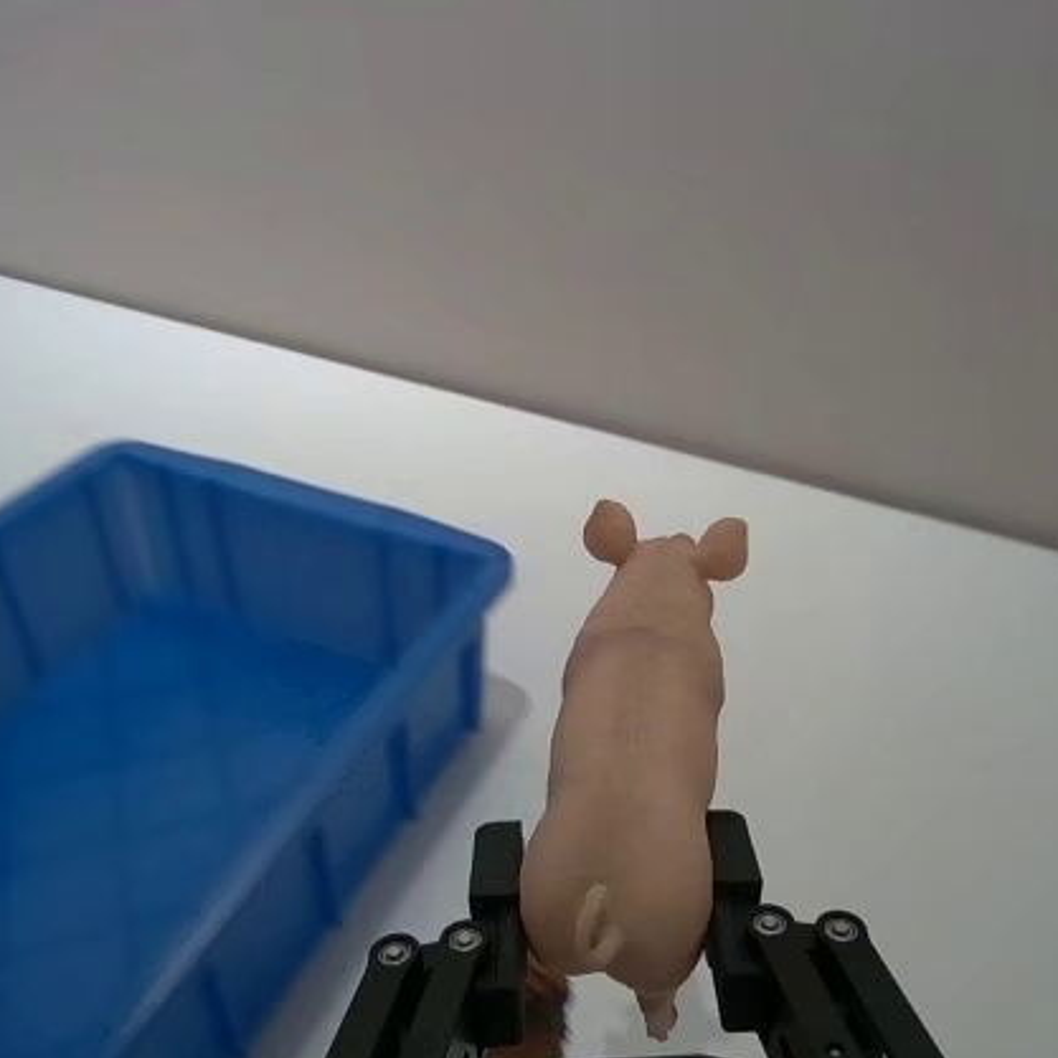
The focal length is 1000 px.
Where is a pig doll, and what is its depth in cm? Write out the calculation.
Pixel: (643, 729)
Edges: (547, 782), (711, 799)
Size in pixels = sqrt((711 - 547)^2 + (799 - 782)^2) = 165 px
Actual size ≈ 2.8 cm
Distance from the camera = focal length * actual size / size in pixels = 1000 * 2.8 / 165 = 17.0 cm
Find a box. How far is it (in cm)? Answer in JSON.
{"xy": [107, 752], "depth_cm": 35.3}
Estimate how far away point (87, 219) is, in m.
0.643
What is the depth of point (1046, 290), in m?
0.442
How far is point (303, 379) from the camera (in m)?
0.596
